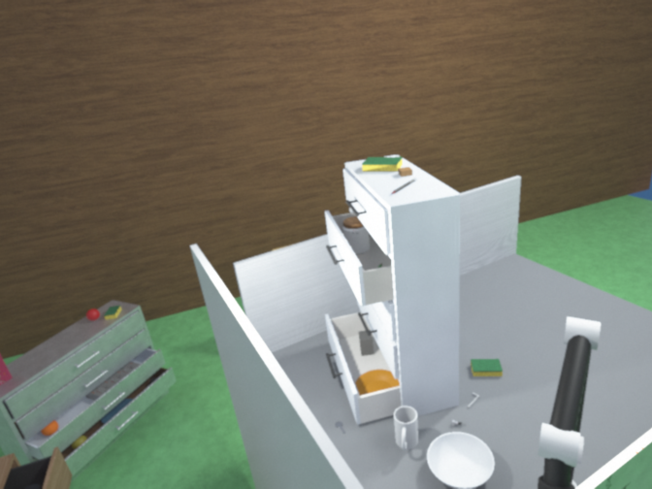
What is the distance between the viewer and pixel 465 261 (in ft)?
6.975

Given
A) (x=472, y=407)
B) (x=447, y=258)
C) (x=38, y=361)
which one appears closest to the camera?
(x=447, y=258)

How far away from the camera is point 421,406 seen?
1.375 meters

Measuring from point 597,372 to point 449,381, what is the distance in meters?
0.536

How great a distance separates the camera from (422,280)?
119.7cm

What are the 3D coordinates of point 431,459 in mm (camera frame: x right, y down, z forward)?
(285, 584, 1205)

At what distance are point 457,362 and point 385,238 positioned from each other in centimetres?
48.3

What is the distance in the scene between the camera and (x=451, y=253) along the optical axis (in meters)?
1.181

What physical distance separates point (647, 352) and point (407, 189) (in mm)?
1085

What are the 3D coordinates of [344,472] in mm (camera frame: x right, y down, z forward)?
(27, 332, 652)

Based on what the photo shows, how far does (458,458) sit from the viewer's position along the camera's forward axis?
4.028ft

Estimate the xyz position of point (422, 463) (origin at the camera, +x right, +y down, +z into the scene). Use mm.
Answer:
(268, 609, 1235)

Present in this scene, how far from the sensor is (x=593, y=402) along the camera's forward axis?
4.400ft

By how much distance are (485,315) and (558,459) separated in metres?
1.034

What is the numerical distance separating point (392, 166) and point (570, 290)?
111.1 cm

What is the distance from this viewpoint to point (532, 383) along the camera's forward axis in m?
1.445

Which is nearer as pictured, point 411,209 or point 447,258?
point 411,209

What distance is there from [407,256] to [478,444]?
56.8 cm

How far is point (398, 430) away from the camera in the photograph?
1.269 metres

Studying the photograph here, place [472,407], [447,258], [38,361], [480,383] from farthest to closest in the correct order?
[38,361], [480,383], [472,407], [447,258]

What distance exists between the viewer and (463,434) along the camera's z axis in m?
1.247

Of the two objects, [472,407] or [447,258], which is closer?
[447,258]
